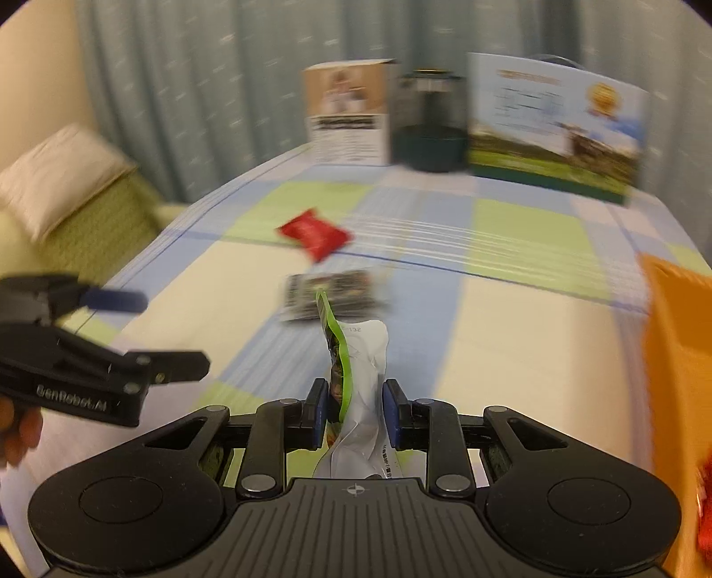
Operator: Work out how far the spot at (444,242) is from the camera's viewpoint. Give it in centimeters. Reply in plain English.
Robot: About 33.3 centimetres from the camera.
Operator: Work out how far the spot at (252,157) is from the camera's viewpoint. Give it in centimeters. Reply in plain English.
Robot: About 87.1 centimetres from the camera.
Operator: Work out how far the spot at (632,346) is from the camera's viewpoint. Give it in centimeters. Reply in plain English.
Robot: About 20.4 centimetres from the camera.
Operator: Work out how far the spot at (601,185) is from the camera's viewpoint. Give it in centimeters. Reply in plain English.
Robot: About 38.6 centimetres from the camera.
